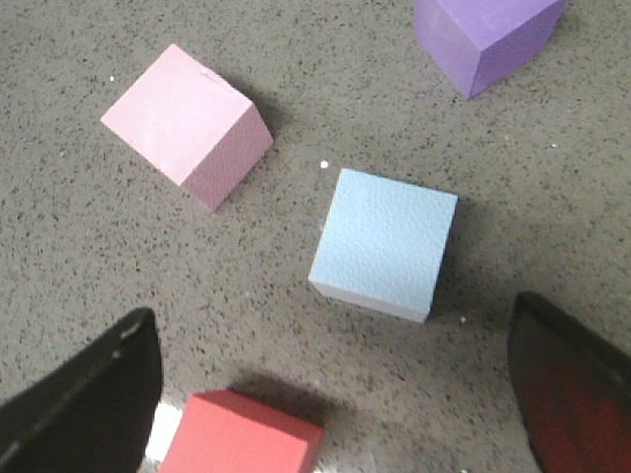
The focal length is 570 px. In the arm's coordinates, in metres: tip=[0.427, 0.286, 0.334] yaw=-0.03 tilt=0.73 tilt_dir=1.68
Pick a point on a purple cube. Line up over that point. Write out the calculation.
Purple cube: pixel (490, 2)
Where the gripper would land: (391, 381)
Offset right in the image: about 0.066 m
Offset up in the image: about 0.190 m
Image right, in the arm's axes = (cos(yaw), sin(yaw)) = (cos(-0.03), sin(-0.03)) = (1.000, -0.030)
Image up, in the arm's axes = (-sin(yaw), cos(yaw)) = (0.030, 1.000)
Move = offset right * image right + offset up * image up = 0.066 * (1.000, -0.030) + 0.190 * (0.030, 1.000) = (0.072, 0.188) m
Goal = tip + move = (0.427, 0.286) + (0.072, 0.188) = (0.499, 0.474) m
Length of the move = sqrt(0.072^2 + 0.188^2) = 0.201 m
Already lined up (within 0.02 m)? 0.201 >= 0.02, so no
